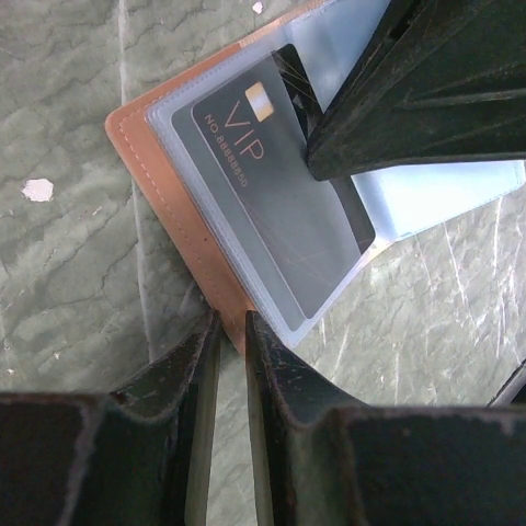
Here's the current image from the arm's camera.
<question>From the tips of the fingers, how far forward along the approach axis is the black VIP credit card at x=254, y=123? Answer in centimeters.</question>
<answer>4.5</answer>
